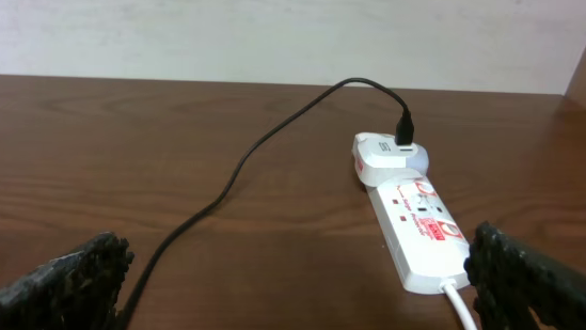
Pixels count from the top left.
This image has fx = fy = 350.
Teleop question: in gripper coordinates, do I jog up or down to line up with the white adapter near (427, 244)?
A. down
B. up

A

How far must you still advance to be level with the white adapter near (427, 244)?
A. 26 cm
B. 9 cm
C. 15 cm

C

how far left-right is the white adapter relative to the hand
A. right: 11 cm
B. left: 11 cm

A

